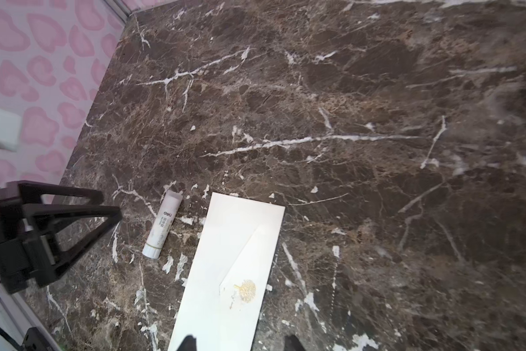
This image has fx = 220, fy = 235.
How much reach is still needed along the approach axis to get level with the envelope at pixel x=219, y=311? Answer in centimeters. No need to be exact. Roughly 13 cm
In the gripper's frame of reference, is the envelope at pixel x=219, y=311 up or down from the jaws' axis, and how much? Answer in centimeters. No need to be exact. Down 15 cm
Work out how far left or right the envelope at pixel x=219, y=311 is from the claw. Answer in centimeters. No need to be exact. Left 2 cm
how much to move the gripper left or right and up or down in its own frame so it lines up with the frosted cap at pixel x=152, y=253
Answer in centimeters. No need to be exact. Left 12 cm; down 13 cm
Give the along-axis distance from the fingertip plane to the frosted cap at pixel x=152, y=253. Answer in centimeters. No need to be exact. Roughly 20 cm
